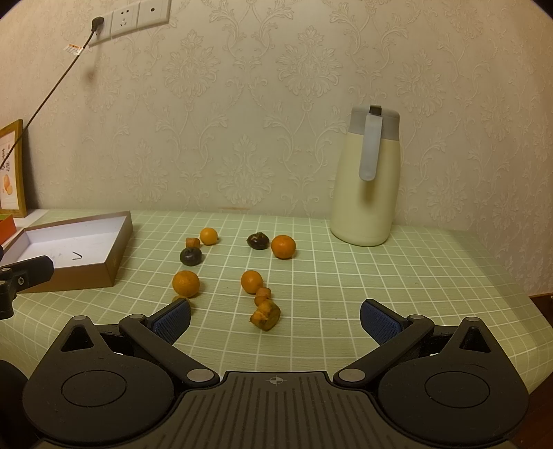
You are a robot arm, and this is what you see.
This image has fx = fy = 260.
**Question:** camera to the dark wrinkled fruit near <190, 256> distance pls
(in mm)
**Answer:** The dark wrinkled fruit near <190, 256> sits 415 mm from the camera.

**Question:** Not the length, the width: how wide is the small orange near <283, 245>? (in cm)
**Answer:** From the image, the width of the small orange near <283, 245> is estimated at 4.2 cm.

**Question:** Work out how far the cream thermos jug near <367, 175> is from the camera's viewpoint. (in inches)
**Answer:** The range from the camera to the cream thermos jug near <367, 175> is 15.3 in.

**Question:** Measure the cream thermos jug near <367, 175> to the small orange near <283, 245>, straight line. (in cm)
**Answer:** The actual distance between the cream thermos jug near <367, 175> and the small orange near <283, 245> is close to 18.2 cm.

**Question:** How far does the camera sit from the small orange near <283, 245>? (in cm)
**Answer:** In camera coordinates, the small orange near <283, 245> has a depth of 43.7 cm.

